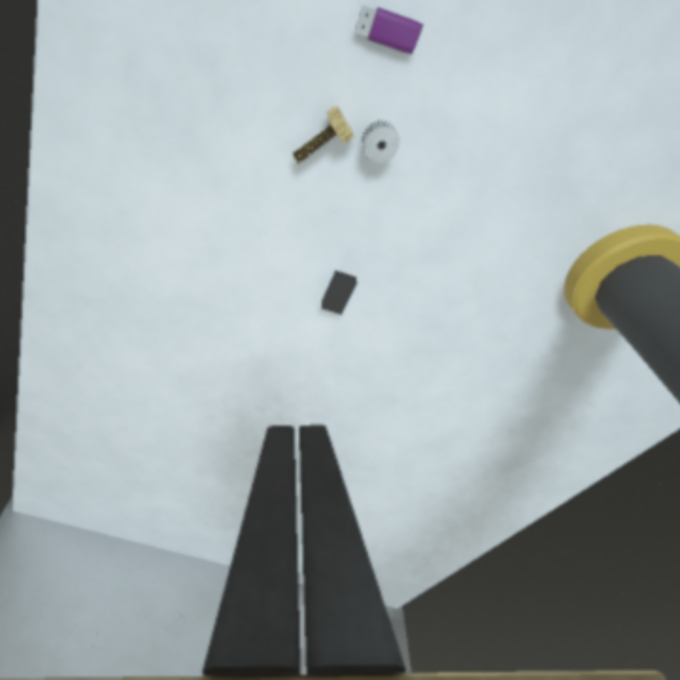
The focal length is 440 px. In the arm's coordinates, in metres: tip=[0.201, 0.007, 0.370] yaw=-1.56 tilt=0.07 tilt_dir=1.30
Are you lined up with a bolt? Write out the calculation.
Bolt: at (325, 135)
Spot straight below the gripper: (313, 129)
Offset right in the image ≈ 0.009 m
Offset up in the image ≈ 0.000 m
Image right, in the arm's axes = (cos(yaw), sin(yaw)) = (cos(-1.56), sin(-1.56)) = (0.011, -1.000)
Image up, in the arm's axes = (-sin(yaw), cos(yaw)) = (1.000, 0.011)
Move = offset right * image right + offset up * image up = 0.009 * (0.011, -1.000) + 0.000 * (1.000, 0.011) = (0.000, -0.009) m
Goal = tip + move = (0.201, 0.007) + (0.000, -0.009) = (0.201, -0.002) m
Length of the move = sqrt(0.000^2 + (-0.009)^2) = 0.009 m
Lined up (within 0.02 m)? 0.009 < 0.02, so yes
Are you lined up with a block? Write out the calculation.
Block: at (339, 291)
Spot straight below the gripper: (313, 129)
Offset right in the image ≈ 0.024 m
Offset up in the image ≈ -0.128 m
Image right, in the arm's axes = (cos(yaw), sin(yaw)) = (cos(-1.56), sin(-1.56)) = (0.011, -1.000)
Image up, in the arm's axes = (-sin(yaw), cos(yaw)) = (1.000, 0.011)
Move = offset right * image right + offset up * image up = 0.024 * (0.011, -1.000) + (-0.128) * (1.000, 0.011) = (-0.128, -0.025) m
Goal = tip + move = (0.201, 0.007) + (-0.128, -0.025) = (0.073, -0.018) m
Length of the move = sqrt((-0.128)^2 + (-0.025)^2) = 0.130 m
Lined up (within 0.02 m)? 0.130 >= 0.02, so no
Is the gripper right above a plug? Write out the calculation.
Plug: at (390, 29)
Spot straight below the gripper: (313, 129)
Offset right in the image ≈ 0.047 m
Offset up in the image ≈ 0.057 m
Image right, in the arm's axes = (cos(yaw), sin(yaw)) = (cos(-1.56), sin(-1.56)) = (0.011, -1.000)
Image up, in the arm's axes = (-sin(yaw), cos(yaw)) = (1.000, 0.011)
Move = offset right * image right + offset up * image up = 0.047 * (0.011, -1.000) + 0.057 * (1.000, 0.011) = (0.058, -0.046) m
Goal = tip + move = (0.201, 0.007) + (0.058, -0.046) = (0.259, -0.039) m
Length of the move = sqrt(0.058^2 + (-0.046)^2) = 0.074 m
Lined up (within 0.02 m)? 0.074 >= 0.02, so no
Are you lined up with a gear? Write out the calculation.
Gear: at (382, 148)
Spot straight below the gripper: (313, 129)
Offset right in the image ≈ 0.049 m
Offset up in the image ≈ -0.010 m
Image right, in the arm's axes = (cos(yaw), sin(yaw)) = (cos(-1.56), sin(-1.56)) = (0.011, -1.000)
Image up, in the arm's axes = (-sin(yaw), cos(yaw)) = (1.000, 0.011)
Move = offset right * image right + offset up * image up = 0.049 * (0.011, -1.000) + (-0.010) * (1.000, 0.011) = (-0.009, -0.049) m
Goal = tip + move = (0.201, 0.007) + (-0.009, -0.049) = (0.192, -0.042) m
Length of the move = sqrt((-0.009)^2 + (-0.049)^2) = 0.050 m
Lined up (within 0.02 m)? 0.050 >= 0.02, so no
